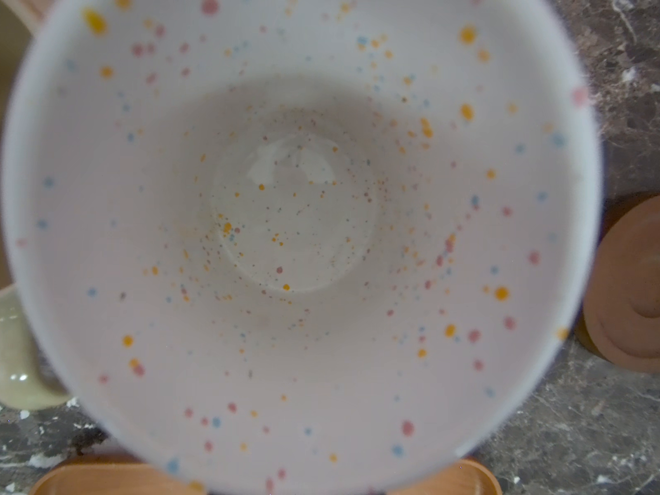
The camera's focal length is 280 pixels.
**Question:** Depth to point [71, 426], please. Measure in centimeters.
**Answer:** 16.0 cm

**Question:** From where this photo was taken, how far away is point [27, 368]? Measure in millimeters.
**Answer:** 78 mm

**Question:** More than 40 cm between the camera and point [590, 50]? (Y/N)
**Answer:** N

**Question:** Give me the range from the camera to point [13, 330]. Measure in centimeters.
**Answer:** 7.4 cm

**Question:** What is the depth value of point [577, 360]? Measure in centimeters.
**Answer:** 21.6 cm

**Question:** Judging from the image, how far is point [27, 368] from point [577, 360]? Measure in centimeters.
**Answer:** 30.4 cm

